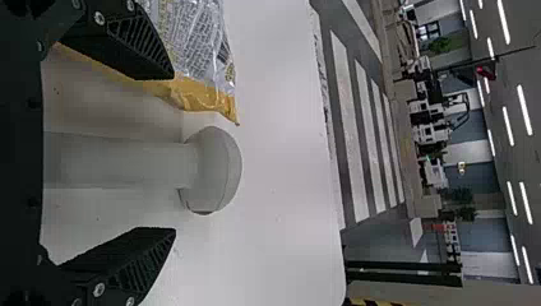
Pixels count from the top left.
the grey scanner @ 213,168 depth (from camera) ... 20.7 cm.
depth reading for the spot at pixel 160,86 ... 21.6 cm.
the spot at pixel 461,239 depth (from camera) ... 1206.2 cm.
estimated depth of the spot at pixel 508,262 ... 1119.0 cm.
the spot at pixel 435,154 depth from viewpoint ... 860.6 cm.
